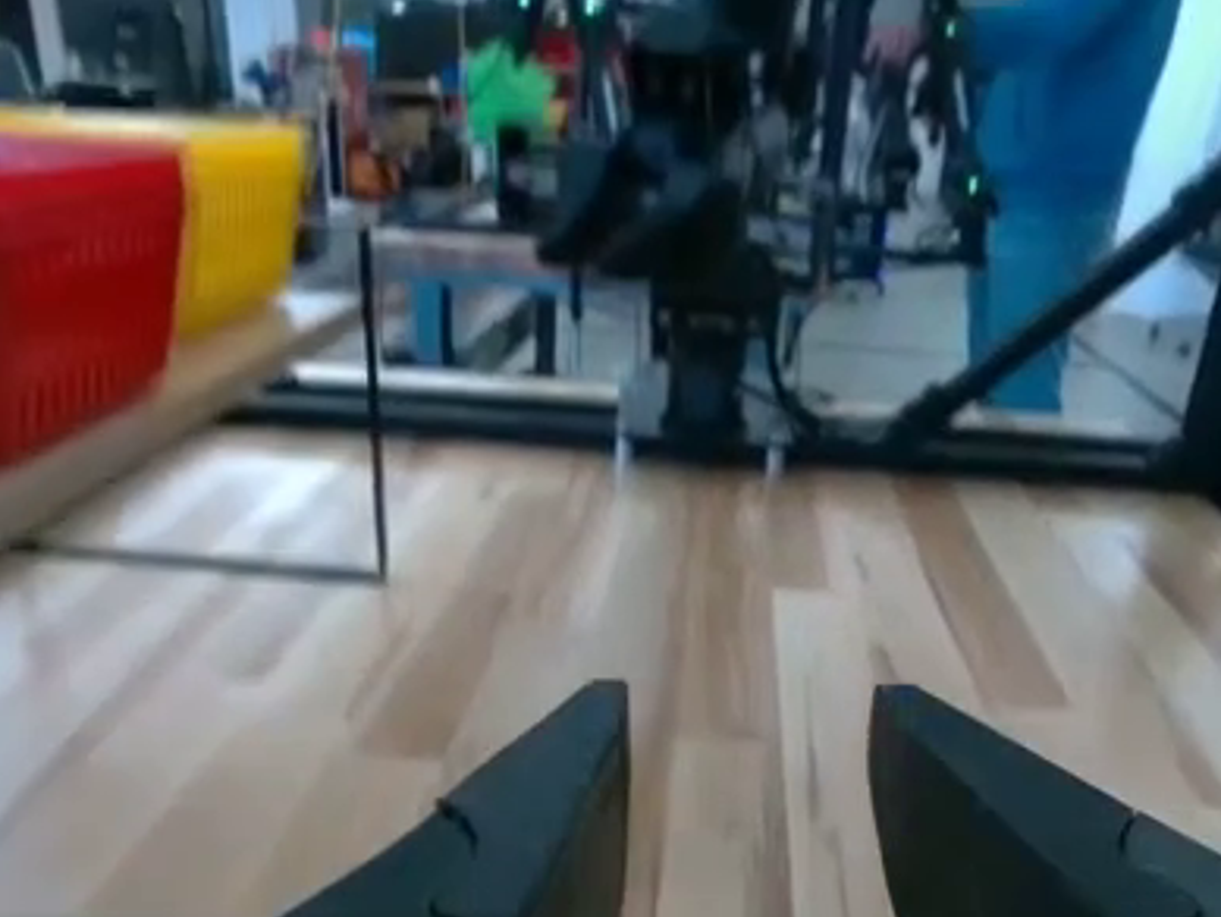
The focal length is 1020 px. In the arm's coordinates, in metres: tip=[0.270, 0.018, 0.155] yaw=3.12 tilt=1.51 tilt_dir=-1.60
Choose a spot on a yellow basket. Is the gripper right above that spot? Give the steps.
Yellow basket: pixel (240, 155)
Going straight down, the gripper lands: below the image
Gap right in the image ≈ -0.177 m
Gap up in the image ≈ 0.315 m
Image right, in the arm's axes = (cos(yaw), sin(yaw)) = (cos(3.12), sin(3.12)) = (-1.000, 0.022)
Image up, in the arm's axes = (-sin(yaw), cos(yaw)) = (-0.022, -1.000)
Move = gap right × image right + gap up × image up = -0.177 × (-1.000, 0.022) + 0.315 × (-0.022, -1.000) = (0.170, -0.319) m
New position = tip + move = (0.270, 0.018) + (0.170, -0.319) = (0.440, -0.301) m
Distance to move = √(0.170² + (-0.319)²) = 0.361 m
Lined up (within 0.02 m)? 0.361 ≥ 0.02, so no
